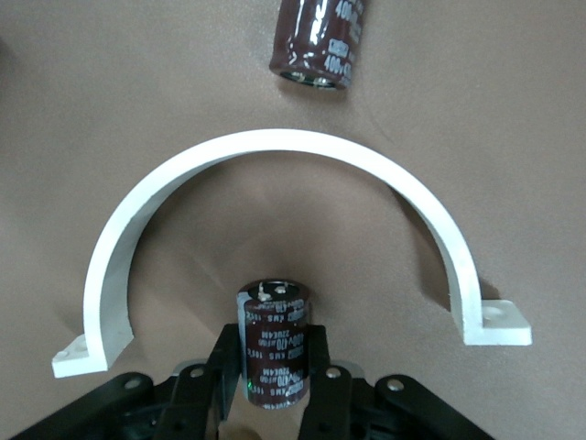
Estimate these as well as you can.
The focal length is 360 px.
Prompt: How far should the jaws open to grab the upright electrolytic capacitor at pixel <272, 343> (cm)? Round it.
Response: 3cm

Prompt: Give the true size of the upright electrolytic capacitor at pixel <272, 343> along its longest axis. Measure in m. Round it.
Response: 0.05m

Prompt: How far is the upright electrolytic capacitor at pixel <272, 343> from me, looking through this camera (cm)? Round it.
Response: 14cm

